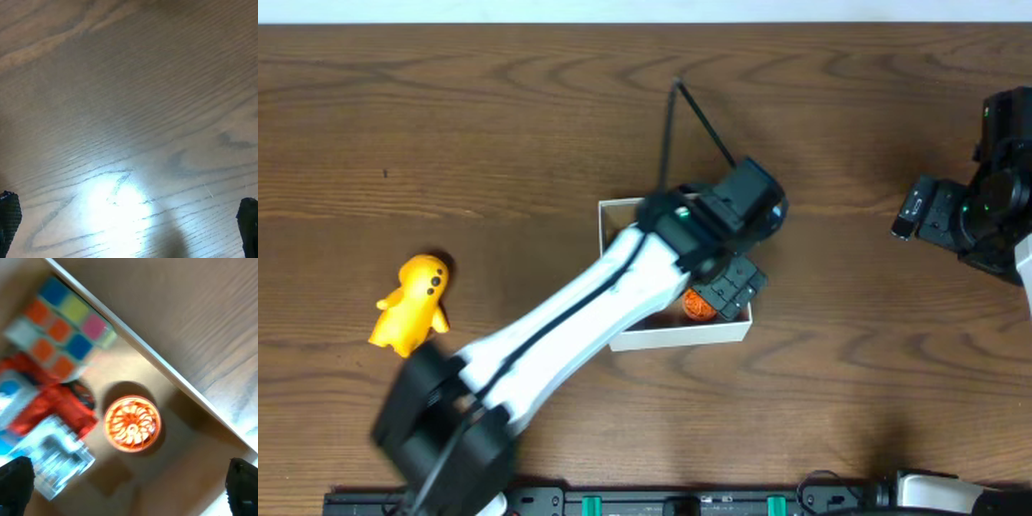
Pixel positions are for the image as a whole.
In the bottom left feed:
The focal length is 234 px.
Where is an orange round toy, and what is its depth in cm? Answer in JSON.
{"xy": [133, 425], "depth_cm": 21.3}
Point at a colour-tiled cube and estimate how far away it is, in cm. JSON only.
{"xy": [58, 322], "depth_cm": 16.6}
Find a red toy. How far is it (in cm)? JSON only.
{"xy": [49, 405], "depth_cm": 17.1}
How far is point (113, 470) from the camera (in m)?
0.240
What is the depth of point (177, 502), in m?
0.172
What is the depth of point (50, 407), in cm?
17.1
